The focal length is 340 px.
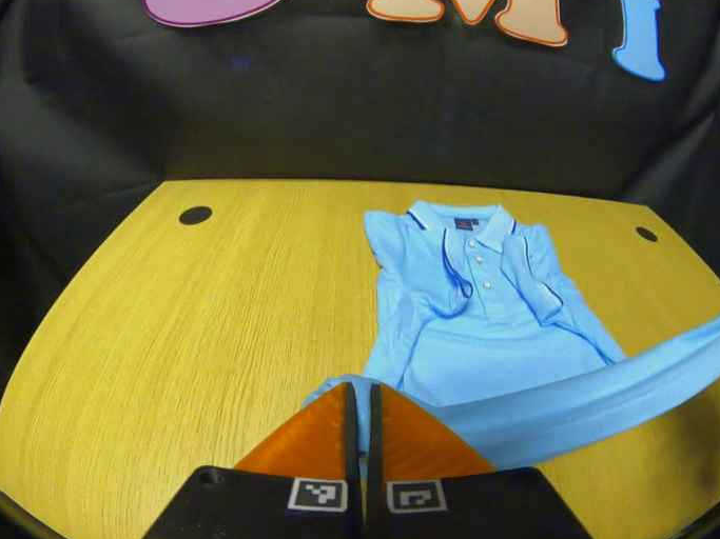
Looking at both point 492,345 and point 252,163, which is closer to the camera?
point 492,345

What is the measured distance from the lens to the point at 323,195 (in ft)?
1.73

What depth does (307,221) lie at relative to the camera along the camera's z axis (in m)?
0.47

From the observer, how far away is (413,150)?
520 millimetres

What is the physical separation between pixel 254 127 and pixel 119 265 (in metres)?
0.32

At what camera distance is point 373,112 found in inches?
18.44

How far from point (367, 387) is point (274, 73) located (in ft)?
1.61

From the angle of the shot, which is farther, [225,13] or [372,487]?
[225,13]

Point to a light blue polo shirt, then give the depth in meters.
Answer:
[480, 311], 0.334 meters

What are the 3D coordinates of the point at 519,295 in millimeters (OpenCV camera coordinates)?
(180, 35, 351)

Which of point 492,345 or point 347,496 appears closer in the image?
point 347,496

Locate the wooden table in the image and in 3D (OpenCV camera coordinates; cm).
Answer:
(190, 332), at (-17.2, 7.4, 30.6)

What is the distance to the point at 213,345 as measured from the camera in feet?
0.97

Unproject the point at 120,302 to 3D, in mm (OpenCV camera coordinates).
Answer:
(-285, 49, 327)

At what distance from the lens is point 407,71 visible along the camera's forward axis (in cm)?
41.5

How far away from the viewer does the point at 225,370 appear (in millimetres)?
277

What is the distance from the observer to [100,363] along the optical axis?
10.23 inches

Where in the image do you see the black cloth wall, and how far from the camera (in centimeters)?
(348, 111), 46.6 centimeters

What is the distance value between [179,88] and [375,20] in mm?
324

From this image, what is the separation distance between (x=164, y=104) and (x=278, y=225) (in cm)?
31.6
